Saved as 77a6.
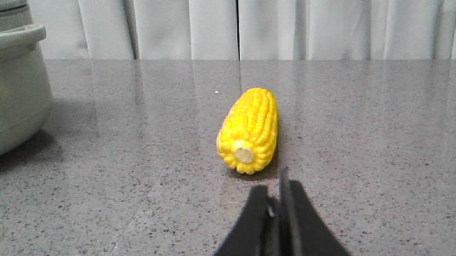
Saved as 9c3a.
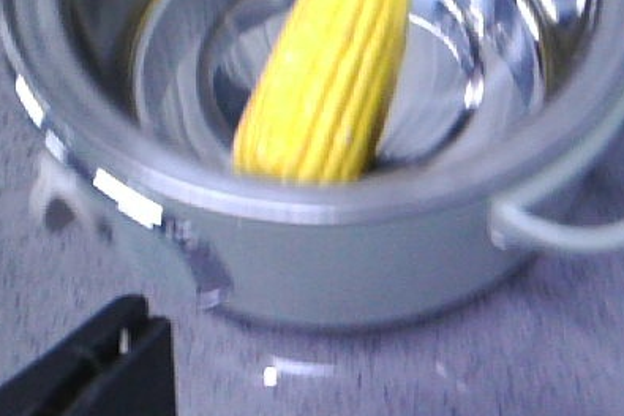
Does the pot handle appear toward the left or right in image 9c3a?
right
